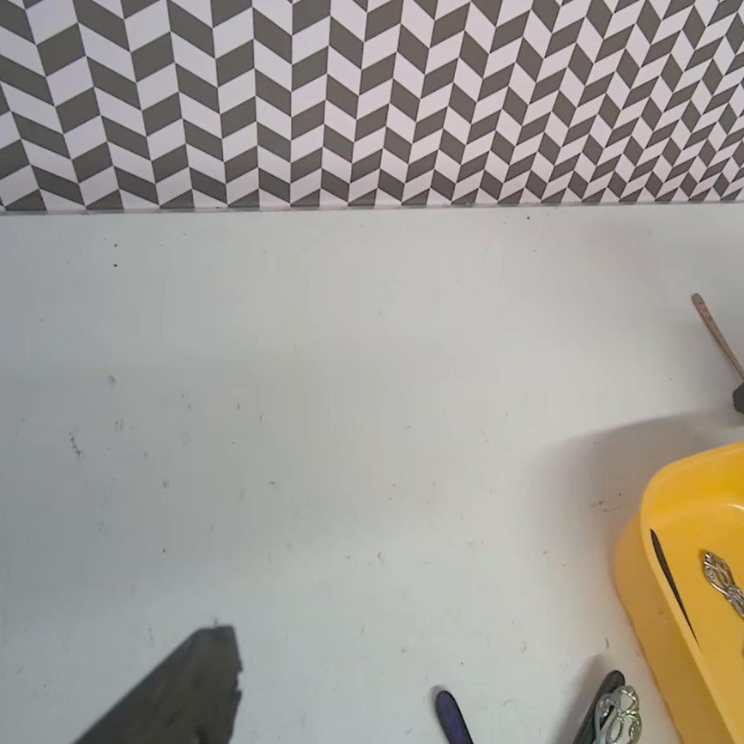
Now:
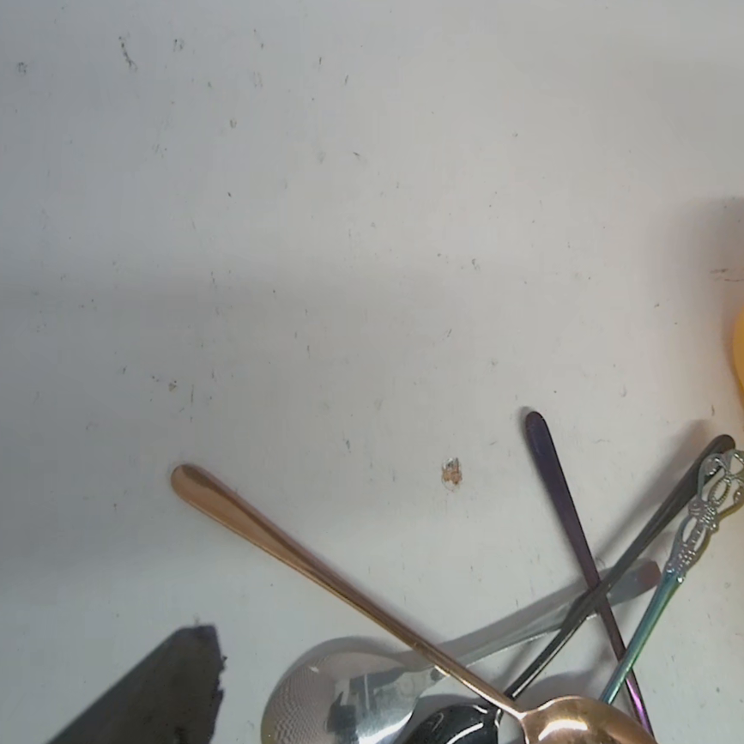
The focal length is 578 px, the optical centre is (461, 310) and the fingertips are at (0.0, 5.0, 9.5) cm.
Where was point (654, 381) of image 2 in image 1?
[550, 628]
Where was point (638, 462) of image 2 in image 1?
[543, 715]
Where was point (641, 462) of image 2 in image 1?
[547, 713]
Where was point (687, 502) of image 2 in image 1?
out of view
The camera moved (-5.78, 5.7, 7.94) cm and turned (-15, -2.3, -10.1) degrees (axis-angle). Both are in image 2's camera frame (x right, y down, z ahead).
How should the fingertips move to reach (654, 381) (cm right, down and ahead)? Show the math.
Match in image 1: (550, 628)
Lens distortion: small
With the camera's turn undone = (550, 628) rotated by (15, 2.3, 10.1) degrees = (524, 465)
Shift in x = 524 - 654 = -130 px
Pixels from centre = 524 - 461 = 63 px
Depth = (focal length × move right - pixels from centre × move ahead) / shift = (578 × (-5.78) - 63 × 7.94) / (-130) = (-3340.84 - 500.22) / (-130) = -3841.06 / (-130) = 29.5 cm
Right of the camera ≈ 9.8 cm
Down from the camera ≈ 3.3 cm
From the fingertips = (right, down, depth) - fingertips = (9.8, 3.3, 29.5) - (0.0, 5.0, 9.5) = (9.8, -1.7, 20.0) cm
Would the fingertips close on that exact spot? no
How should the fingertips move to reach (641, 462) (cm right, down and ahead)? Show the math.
Match in image 1: (547, 713)
Lens distortion: small
With the camera's turn undone = (547, 713) rotated by (15, 2.3, 10.1) degrees = (507, 530)
Shift in x = 507 - 641 = -134 px
Pixels from centre = 507 - 461 = 46 px
Depth = (focal length × move right - pixels from centre × move ahead) / shift = (578 × (-5.78) - 46 × 7.94) / (-134) = (-3340.84 - 365.24) / (-134) = -3706.08 / (-134) = 27.7 cm
Right of the camera ≈ 8.5 cm
Down from the camera ≈ 6.7 cm
From the fingertips = (right, down, depth) - fingertips = (8.5, 6.7, 27.7) - (0.0, 5.0, 9.5) = (8.5, 1.7, 18.2) cm
Would the fingertips close on that exact spot? no
